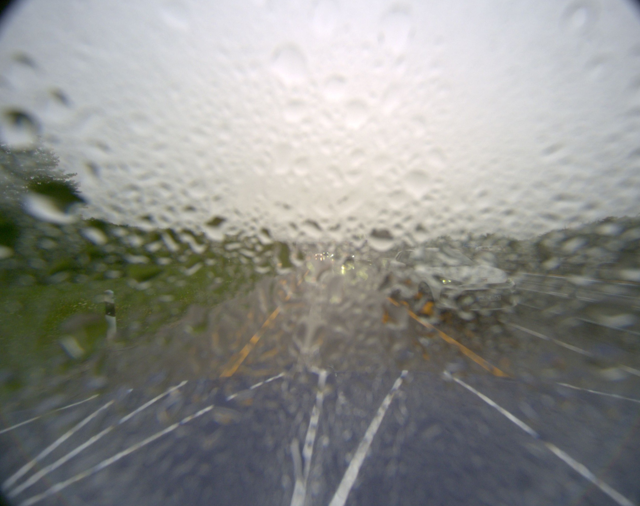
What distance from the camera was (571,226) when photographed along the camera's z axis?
4152 cm

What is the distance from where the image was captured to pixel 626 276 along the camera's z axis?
31.8 feet

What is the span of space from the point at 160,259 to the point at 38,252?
6.93m

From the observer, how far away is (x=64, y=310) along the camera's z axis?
24.6ft

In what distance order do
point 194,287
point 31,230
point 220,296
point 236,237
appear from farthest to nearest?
point 236,237
point 31,230
point 194,287
point 220,296

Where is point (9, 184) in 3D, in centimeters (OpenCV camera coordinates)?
(-1976, -435, 1553)

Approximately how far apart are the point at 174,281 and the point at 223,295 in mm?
8061

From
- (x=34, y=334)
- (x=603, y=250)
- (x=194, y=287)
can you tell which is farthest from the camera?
(x=603, y=250)

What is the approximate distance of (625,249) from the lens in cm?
3025

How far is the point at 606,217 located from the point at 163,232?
2923 inches

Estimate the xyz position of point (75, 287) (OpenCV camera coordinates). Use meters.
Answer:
(-14.19, 2.00, 14.07)

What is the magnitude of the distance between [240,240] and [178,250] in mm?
19057

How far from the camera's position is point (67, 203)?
58.4 ft

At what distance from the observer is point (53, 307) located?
860 cm

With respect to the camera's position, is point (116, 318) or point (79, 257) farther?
point (79, 257)

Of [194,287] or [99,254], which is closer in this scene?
[194,287]

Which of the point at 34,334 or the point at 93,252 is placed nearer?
the point at 34,334

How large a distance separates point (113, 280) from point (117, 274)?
2.49m

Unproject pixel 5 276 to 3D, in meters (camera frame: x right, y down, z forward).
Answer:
(-17.07, 1.26, 13.23)

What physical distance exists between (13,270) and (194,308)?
14908 mm

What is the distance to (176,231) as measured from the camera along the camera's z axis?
156ft

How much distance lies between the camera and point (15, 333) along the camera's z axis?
6043 millimetres

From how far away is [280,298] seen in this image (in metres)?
8.86
